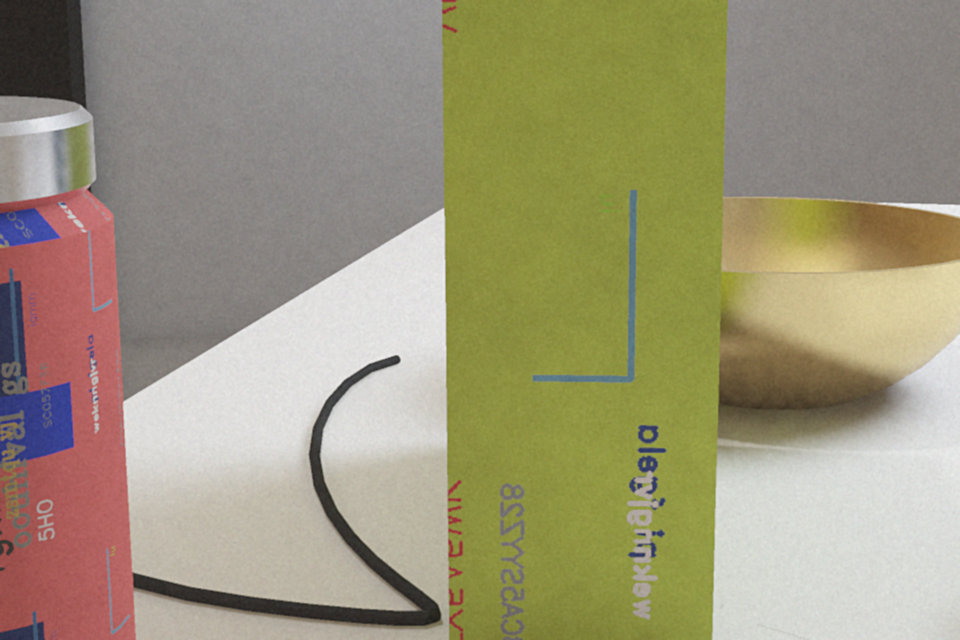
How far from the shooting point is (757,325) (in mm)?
594

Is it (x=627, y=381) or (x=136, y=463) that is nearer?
(x=627, y=381)

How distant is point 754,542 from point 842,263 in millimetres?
253

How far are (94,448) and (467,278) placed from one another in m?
0.123

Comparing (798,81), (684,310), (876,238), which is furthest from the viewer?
(798,81)

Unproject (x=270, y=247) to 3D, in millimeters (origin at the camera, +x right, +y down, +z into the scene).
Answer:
(-446, -154, 3715)

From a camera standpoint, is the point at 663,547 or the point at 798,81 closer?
the point at 663,547

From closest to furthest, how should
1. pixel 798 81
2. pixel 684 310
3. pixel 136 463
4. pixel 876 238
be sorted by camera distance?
pixel 684 310, pixel 136 463, pixel 876 238, pixel 798 81

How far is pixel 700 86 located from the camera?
396mm

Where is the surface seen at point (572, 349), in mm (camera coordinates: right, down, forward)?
(22, 7, 412)

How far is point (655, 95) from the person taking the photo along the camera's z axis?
1.303 feet

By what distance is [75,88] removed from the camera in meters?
3.459

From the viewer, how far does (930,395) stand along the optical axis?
0.661 m

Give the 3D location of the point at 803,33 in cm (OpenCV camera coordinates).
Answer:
(70.2, -62.2, 378.5)

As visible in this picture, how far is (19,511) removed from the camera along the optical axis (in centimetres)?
29.9

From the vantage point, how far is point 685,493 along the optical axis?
418 millimetres

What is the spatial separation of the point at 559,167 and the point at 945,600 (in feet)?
0.533

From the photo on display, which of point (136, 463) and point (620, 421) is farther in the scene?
point (136, 463)

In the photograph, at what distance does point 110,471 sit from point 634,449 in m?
0.143

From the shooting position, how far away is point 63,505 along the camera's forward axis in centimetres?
30.6

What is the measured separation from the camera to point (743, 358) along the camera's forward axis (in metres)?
0.606

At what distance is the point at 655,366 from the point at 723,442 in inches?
7.84

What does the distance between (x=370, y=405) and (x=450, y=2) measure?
27.9cm
